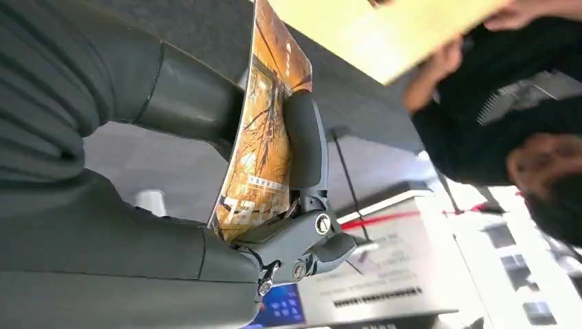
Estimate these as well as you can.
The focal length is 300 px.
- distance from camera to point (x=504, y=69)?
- About 0.728 m
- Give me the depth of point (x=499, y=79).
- About 0.738 m
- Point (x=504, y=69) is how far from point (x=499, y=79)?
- About 0.025 m
